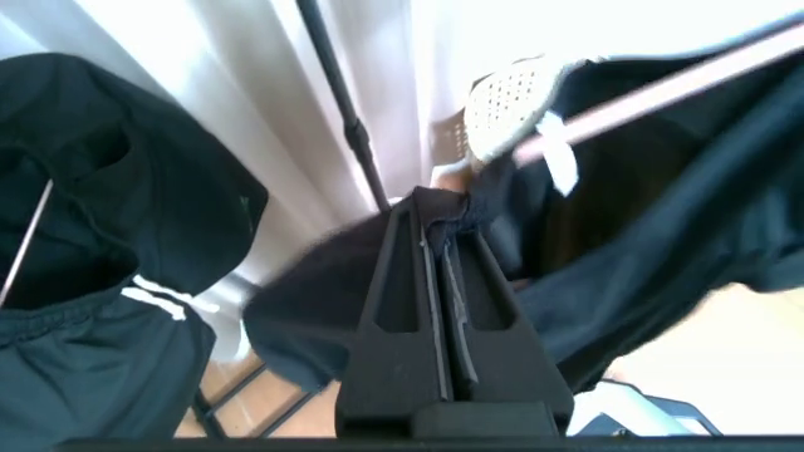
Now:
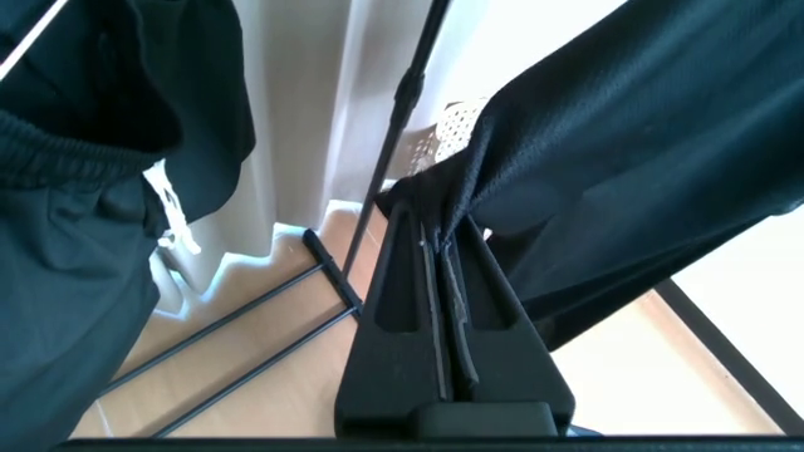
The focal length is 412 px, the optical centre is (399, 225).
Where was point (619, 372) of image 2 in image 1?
[732, 326]
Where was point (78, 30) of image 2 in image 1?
[64, 208]
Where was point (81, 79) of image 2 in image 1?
[80, 234]
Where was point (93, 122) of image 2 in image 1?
[100, 255]
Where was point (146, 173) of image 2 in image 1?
[125, 291]
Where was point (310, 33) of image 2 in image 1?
[286, 91]
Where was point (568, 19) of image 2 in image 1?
out of view
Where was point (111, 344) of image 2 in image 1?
[173, 385]
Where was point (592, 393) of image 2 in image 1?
[695, 353]
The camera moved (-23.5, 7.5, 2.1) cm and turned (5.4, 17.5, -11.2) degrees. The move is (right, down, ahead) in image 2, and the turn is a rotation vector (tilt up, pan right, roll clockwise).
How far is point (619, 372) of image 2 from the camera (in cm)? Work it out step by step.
In image 1: (732, 326)
Lens distortion: small
Without the rotation = (732, 326) rotated by (-5.4, -17.5, 11.2) degrees = (544, 392)
Disparity in x = 544 - 619 = -75 px
Pixels from centre = 544 - 399 = 145 px
Depth = (focal length * move right - pixels from centre * move ahead) / disparity = (412 * (-23.5) - 145 * 2.1) / (-75) = (-9682 - 304.5) / (-75) = -9986.5 / (-75) = 133.2 cm
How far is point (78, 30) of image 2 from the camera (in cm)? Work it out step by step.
In image 1: (64, 208)
Lens distortion: small
Without the rotation = (64, 208) rotated by (-5.4, -17.5, 11.2) degrees = (-208, 142)
Disparity in x = -208 - 78 = -286 px
Pixels from centre = -208 - 399 = -607 px
Depth = (focal length * move right - pixels from centre * move ahead) / disparity = (412 * (-23.5) - (-607) * 2.1) / (-286) = (-9682 - (-1274.7)) / (-286) = -8407.3 / (-286) = 29.4 cm
